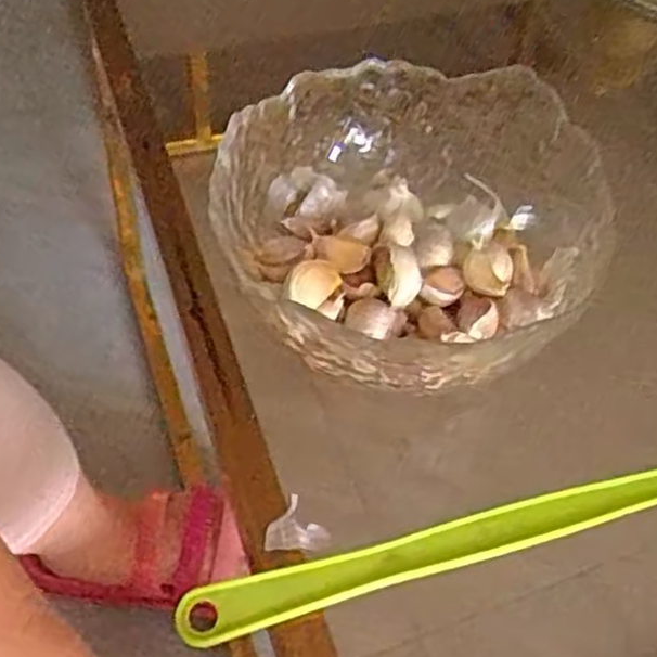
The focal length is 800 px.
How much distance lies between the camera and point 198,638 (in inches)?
12.61

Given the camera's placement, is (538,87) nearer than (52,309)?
Yes

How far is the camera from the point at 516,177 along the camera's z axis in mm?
439

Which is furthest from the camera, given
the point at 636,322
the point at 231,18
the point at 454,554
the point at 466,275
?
the point at 636,322

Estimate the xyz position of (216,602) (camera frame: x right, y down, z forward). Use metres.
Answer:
(-0.045, 0.109, 0.327)

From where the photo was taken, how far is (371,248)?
0.376 m

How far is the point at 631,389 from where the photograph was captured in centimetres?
90.0

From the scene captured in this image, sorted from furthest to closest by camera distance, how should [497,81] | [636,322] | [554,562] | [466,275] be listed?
[636,322], [554,562], [497,81], [466,275]

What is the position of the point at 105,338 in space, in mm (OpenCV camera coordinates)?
(-249, 11, 899)

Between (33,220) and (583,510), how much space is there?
783 mm

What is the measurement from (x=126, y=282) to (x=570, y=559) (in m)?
0.550

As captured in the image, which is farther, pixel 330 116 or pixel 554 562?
pixel 554 562

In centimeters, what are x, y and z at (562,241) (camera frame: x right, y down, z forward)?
(12.1, -4.5, 41.2)

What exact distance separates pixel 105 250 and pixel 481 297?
2.135ft

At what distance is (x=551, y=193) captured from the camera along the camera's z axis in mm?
421

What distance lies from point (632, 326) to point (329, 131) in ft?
1.861

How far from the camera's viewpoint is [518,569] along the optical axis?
2.425 ft

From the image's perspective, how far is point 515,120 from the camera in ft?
1.397

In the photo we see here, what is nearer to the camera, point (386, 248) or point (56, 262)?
point (386, 248)

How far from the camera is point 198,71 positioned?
732 millimetres

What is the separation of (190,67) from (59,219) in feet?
1.012

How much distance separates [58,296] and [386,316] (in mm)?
654

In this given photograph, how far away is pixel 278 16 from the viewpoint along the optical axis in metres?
0.654
